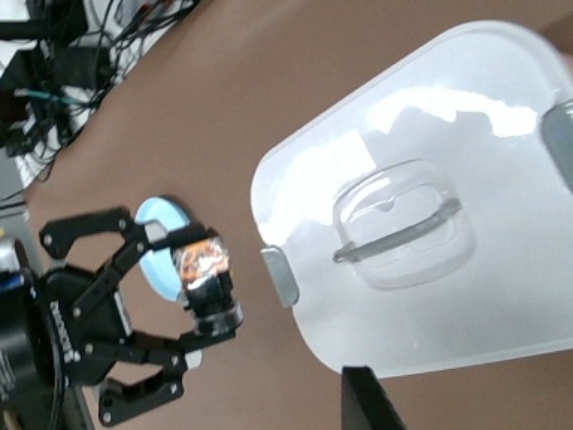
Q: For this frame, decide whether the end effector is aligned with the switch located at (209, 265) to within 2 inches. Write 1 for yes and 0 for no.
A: 1
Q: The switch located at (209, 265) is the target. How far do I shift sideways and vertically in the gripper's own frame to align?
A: right by 0.013 meters, down by 0.035 meters
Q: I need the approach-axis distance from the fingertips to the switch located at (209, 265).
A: 0.237 meters
